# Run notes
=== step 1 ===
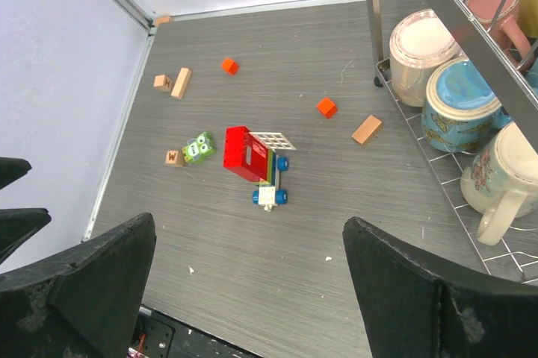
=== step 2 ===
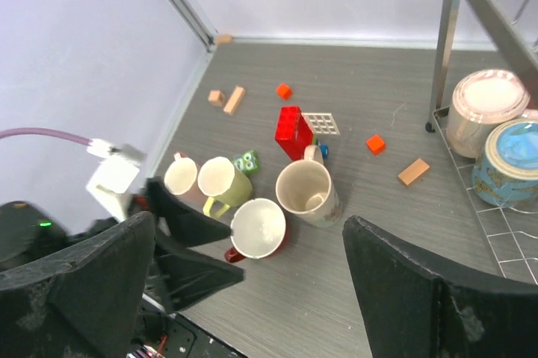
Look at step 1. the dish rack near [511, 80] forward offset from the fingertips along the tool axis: 0.074 meters.
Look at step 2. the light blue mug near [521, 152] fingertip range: 0.402 meters.
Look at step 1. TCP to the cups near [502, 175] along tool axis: 0.131 meters.
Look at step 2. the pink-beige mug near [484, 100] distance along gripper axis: 0.270 meters.
